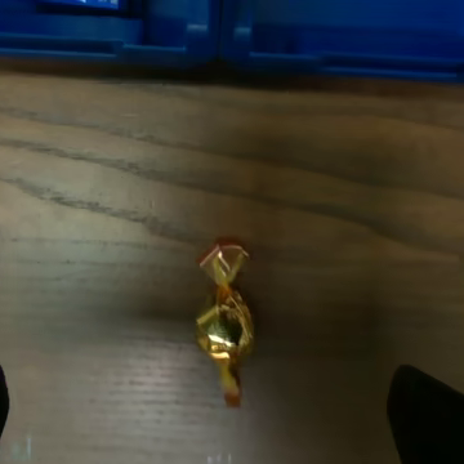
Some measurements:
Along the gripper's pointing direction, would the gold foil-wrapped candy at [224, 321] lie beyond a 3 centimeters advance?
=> yes
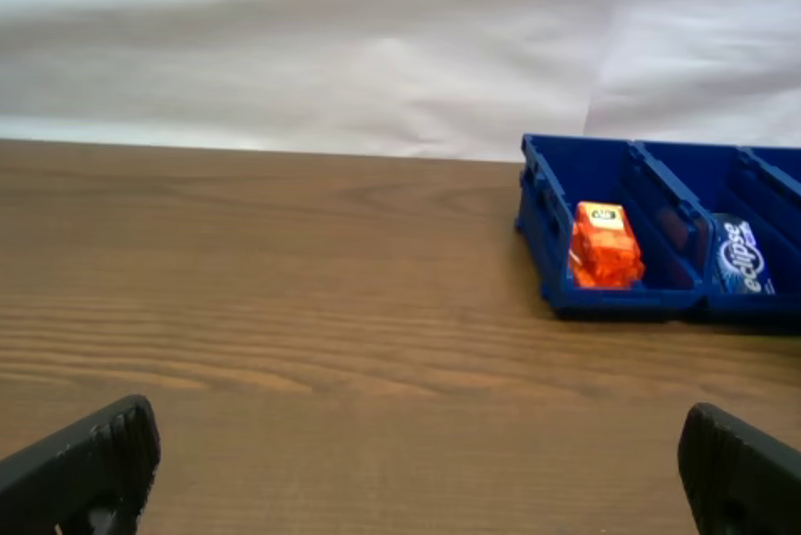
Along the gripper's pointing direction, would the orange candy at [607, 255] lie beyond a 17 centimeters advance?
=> yes
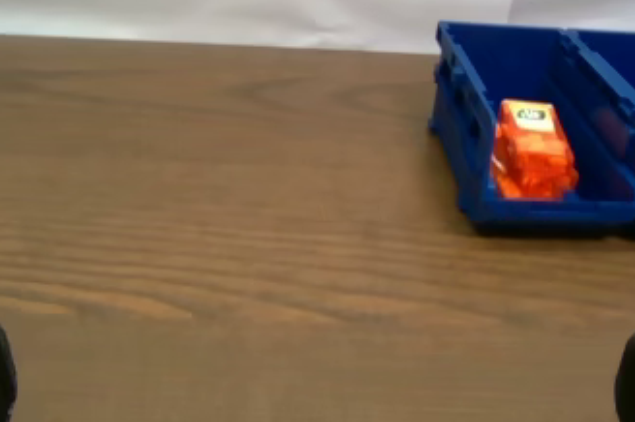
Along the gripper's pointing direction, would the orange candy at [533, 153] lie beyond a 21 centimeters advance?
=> yes
